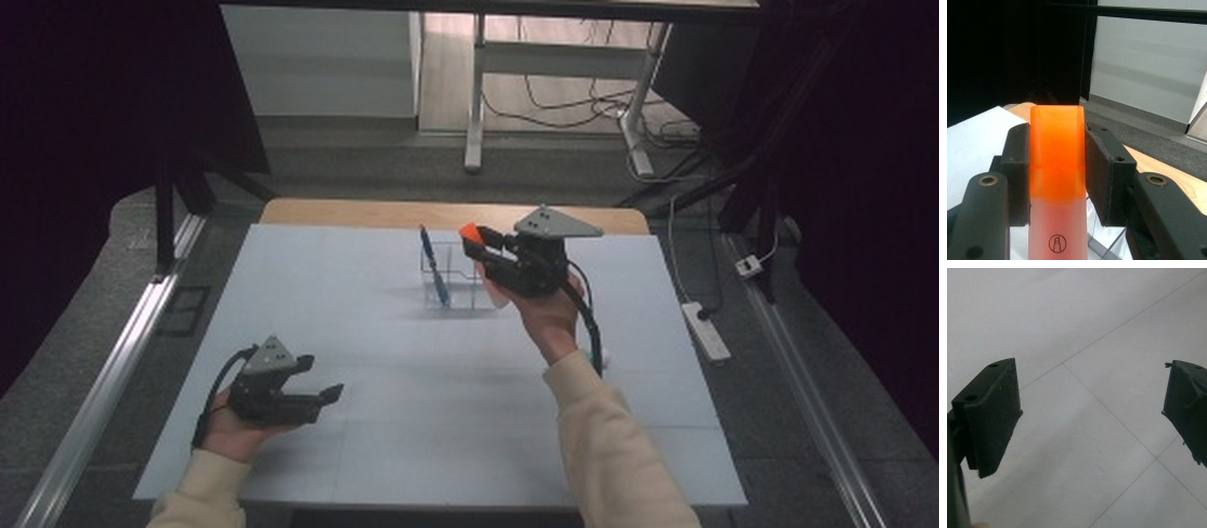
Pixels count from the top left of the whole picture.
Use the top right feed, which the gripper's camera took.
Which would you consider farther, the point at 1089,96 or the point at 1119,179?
the point at 1089,96

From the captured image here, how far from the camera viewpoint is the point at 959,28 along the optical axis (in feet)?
3.481

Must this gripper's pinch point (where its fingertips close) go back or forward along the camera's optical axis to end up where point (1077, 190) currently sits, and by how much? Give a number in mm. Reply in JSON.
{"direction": "back", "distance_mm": 30}

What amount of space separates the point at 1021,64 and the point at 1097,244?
1312 mm

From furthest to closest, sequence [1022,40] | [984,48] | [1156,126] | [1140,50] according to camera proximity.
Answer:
[1156,126] > [1140,50] > [1022,40] > [984,48]

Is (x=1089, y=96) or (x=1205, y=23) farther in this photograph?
(x=1089, y=96)

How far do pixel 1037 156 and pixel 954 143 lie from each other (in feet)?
1.428

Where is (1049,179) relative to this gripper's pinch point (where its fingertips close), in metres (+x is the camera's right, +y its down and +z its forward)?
(0.001, 0.011, -0.031)

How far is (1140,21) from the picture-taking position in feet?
5.083

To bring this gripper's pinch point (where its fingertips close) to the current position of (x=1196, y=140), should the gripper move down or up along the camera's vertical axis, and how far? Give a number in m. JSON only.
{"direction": "down", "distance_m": 0.060}

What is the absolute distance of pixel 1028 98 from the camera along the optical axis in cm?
156.7

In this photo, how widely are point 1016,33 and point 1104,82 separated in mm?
822

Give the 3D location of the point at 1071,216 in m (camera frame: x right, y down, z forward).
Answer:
(-0.002, 0.029, 0.080)

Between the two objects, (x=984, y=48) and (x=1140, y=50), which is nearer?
(x=984, y=48)

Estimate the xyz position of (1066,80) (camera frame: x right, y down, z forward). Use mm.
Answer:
(-65, -294, 1417)

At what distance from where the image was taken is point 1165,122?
175.0 centimetres

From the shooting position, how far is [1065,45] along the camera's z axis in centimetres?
131.2

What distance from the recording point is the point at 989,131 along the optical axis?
1.616 ft

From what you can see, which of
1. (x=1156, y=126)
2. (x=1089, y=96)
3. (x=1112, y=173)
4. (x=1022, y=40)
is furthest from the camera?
(x=1089, y=96)

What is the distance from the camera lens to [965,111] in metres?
1.249

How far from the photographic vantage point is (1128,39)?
1.641 m

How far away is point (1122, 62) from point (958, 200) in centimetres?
159.8

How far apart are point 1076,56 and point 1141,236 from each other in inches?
51.76

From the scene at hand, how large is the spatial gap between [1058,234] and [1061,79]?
1.401m

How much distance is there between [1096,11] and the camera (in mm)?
1083

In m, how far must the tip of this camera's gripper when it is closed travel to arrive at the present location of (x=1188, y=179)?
0.396

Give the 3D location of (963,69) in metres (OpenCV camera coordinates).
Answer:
(-0.589, -0.316, 1.150)
